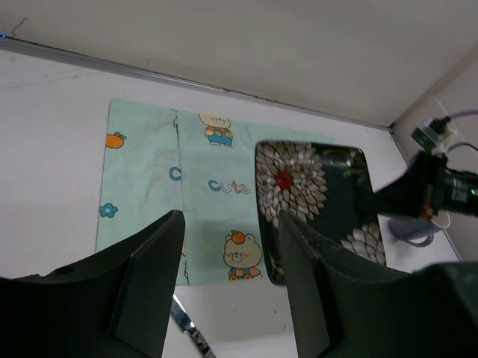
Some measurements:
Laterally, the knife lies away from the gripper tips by 3.2 inches left.
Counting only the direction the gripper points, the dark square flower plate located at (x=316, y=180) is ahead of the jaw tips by 7.4 inches.
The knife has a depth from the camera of 16.1 inches.
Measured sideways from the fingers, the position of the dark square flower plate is 4.5 inches right.
